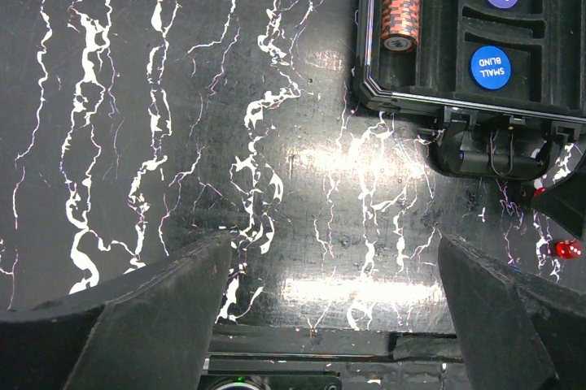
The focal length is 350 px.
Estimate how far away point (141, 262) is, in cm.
32.0
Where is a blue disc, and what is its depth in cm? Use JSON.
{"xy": [490, 62], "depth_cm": 38.3}
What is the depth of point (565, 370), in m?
0.067
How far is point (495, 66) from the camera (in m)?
0.384
